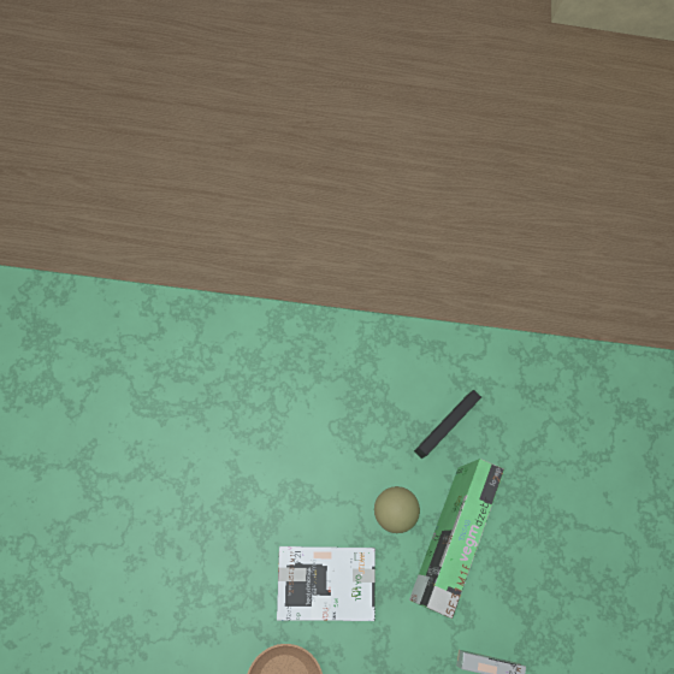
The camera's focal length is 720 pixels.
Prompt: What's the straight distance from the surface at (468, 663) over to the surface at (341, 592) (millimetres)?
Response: 174 mm

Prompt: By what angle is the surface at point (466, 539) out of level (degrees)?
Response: 0°

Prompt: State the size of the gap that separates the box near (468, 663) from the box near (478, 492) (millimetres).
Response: 54 mm

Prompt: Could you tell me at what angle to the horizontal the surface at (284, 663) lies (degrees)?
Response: 0°

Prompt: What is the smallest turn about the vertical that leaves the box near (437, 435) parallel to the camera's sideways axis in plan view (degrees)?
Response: 45°

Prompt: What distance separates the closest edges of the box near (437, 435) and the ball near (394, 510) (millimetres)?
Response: 48 mm

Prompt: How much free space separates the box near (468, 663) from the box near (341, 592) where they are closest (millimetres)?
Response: 115 mm

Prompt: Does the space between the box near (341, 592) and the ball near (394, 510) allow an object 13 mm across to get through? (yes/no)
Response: yes

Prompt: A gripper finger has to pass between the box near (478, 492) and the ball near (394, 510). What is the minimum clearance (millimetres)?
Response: 30 mm

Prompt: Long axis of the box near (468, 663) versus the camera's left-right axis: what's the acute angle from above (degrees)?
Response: 12°

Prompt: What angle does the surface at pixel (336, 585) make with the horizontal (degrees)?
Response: 0°

